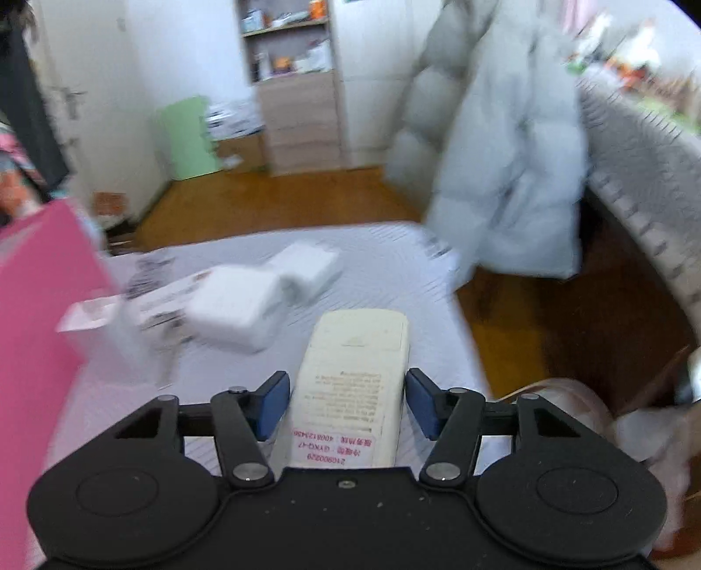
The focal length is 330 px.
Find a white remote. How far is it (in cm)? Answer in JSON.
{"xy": [344, 414], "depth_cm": 11.5}
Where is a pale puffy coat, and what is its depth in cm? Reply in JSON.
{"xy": [487, 149], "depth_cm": 46.0}
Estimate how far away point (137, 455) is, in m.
0.054
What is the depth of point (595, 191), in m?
0.493
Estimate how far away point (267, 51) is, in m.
1.433
